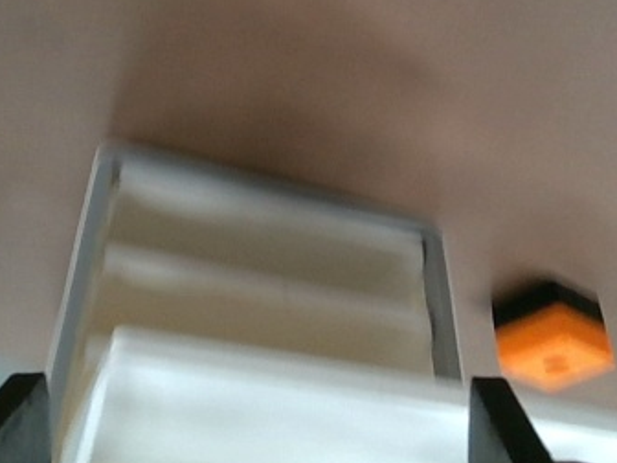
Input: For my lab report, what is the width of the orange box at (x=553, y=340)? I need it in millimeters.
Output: 103 mm
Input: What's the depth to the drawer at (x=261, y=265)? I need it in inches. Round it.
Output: 22 in
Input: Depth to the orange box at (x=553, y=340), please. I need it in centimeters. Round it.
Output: 63 cm
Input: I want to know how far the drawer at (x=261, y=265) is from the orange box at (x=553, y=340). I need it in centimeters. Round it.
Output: 28 cm
